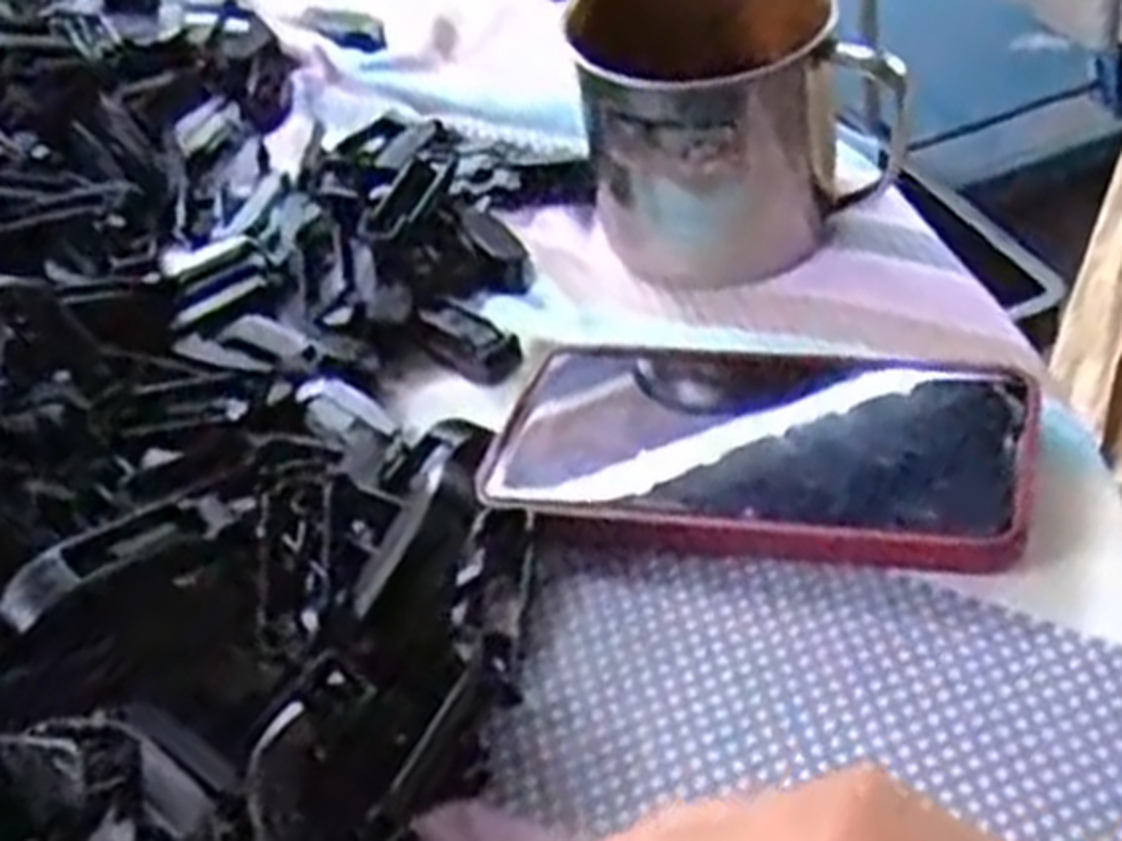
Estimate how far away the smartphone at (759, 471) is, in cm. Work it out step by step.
Opposite edges: (489, 447), (1032, 479)
Actual size parallel to the image plane ≈ 16.0 cm
Size in the image = sqrt((1032 - 489)^2 + (479 - 447)^2) = 544 px
Focal length ≈ 1500 px
Depth = focal length * actual size / size in the image = 1500 * 16.0 / 544 = 44.1 cm
